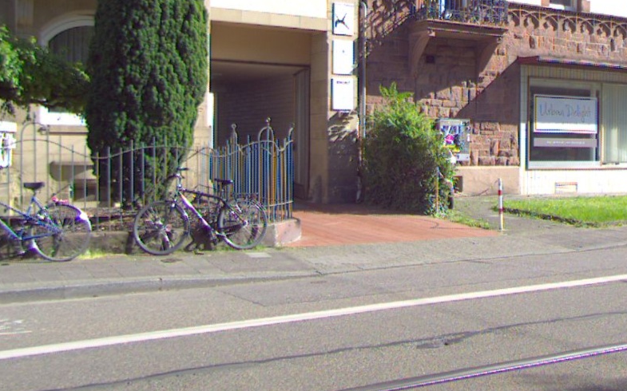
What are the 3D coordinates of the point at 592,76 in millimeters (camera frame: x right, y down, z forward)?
(8132, -3322, 21918)

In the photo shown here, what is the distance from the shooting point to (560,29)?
69.9 feet

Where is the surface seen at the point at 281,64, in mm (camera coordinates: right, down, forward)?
(-789, -3313, 20740)

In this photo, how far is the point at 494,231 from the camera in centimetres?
1302

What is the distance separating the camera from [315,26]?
1846 centimetres

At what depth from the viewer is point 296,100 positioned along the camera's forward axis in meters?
20.0

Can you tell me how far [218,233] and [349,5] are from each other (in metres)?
8.82

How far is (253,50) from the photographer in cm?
1846

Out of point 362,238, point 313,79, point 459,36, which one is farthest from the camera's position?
point 459,36

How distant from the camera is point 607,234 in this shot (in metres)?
12.8

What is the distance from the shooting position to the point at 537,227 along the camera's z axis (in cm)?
1359

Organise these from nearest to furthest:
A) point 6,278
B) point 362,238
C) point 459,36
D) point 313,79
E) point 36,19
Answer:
point 6,278
point 362,238
point 36,19
point 313,79
point 459,36

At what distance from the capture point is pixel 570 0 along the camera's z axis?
71.1 ft

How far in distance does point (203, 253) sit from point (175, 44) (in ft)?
9.64

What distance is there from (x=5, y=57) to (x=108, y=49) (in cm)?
129

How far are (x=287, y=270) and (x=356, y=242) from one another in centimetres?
217

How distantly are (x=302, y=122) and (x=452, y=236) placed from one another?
7.57 m

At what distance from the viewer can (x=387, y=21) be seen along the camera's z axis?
1903 centimetres

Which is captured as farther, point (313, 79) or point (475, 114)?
point (475, 114)

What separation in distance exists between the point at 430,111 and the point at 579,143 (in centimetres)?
1028

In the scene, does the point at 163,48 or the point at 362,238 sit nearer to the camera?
the point at 163,48

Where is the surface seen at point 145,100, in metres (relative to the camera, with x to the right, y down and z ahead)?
(-2.27, -1.27, 11.28)
